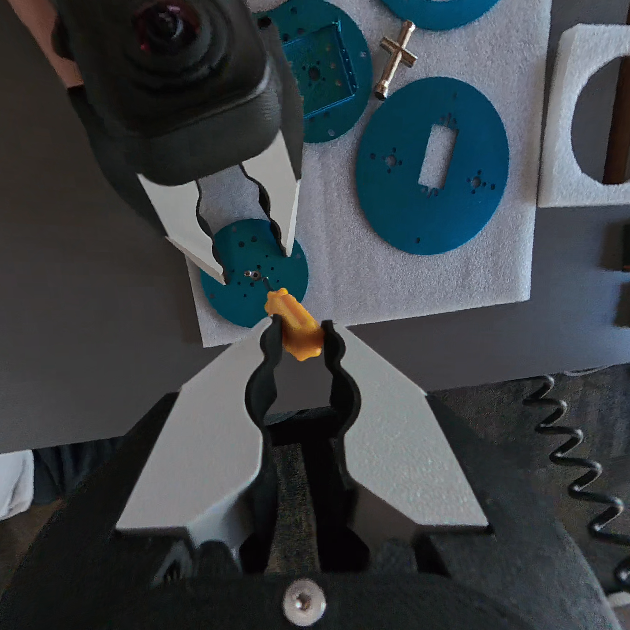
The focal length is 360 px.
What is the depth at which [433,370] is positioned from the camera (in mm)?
316

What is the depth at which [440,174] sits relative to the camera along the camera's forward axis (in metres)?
0.28

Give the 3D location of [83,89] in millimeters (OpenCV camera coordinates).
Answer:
(-91, -87, 151)

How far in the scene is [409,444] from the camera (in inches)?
3.05

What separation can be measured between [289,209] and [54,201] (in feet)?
0.54

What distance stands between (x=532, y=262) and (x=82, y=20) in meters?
0.33

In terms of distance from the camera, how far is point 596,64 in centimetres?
28.0

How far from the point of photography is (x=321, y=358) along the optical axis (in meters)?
0.30

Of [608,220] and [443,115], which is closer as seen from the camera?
[443,115]

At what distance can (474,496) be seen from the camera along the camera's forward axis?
0.214 ft

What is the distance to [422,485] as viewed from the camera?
68 mm

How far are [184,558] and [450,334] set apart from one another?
0.29 metres

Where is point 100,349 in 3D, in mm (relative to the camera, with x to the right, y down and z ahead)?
(-165, 29, 270)

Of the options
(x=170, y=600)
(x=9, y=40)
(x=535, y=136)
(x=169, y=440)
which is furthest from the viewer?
(x=535, y=136)

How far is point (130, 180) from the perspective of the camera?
178 millimetres

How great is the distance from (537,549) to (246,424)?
2.43 inches

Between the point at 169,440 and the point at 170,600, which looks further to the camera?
the point at 169,440
